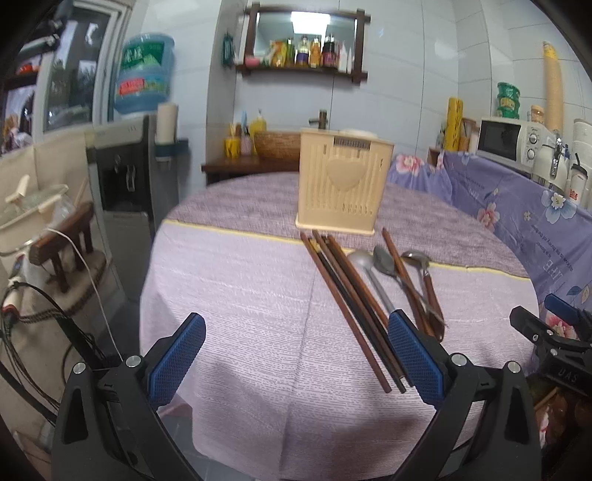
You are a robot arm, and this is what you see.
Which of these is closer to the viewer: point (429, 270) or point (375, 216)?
Point (429, 270) is the nearer one.

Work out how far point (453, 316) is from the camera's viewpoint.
It's roughly 19.6 cm from the lens.

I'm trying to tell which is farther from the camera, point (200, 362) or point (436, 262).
It's point (436, 262).

